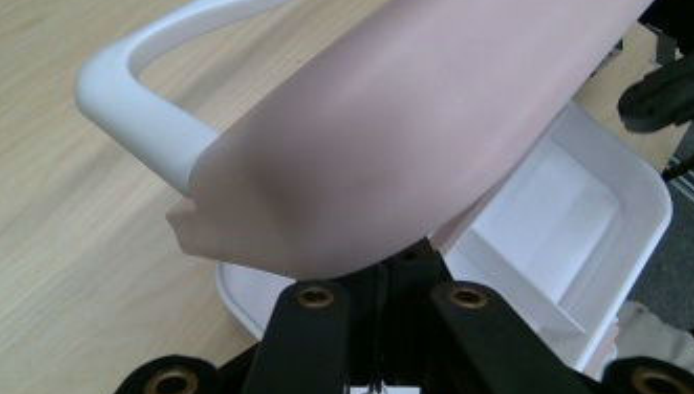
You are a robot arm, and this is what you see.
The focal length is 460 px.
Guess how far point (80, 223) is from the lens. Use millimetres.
305
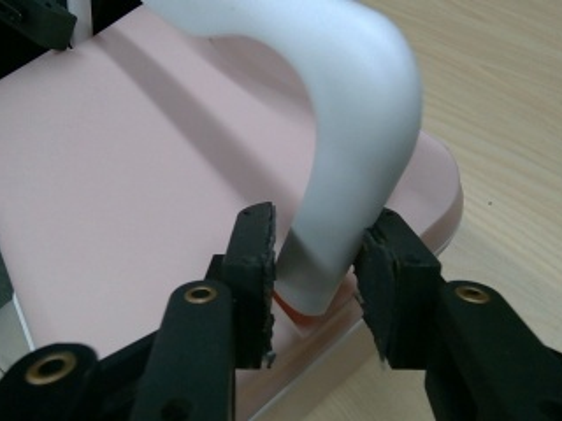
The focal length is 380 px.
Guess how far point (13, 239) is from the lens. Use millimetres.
160
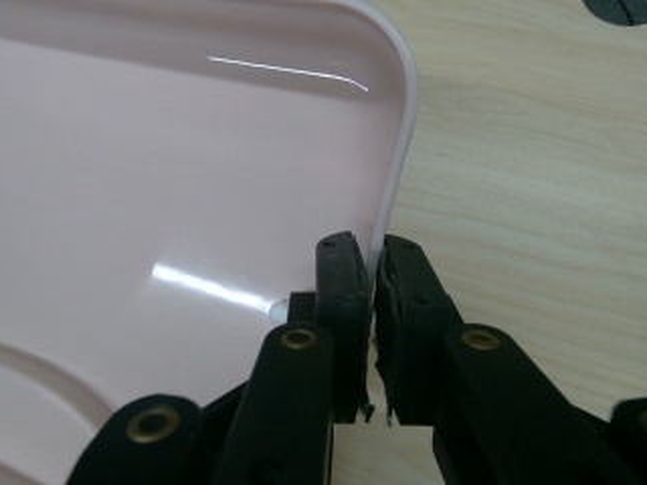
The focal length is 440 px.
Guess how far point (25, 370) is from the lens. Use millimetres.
196
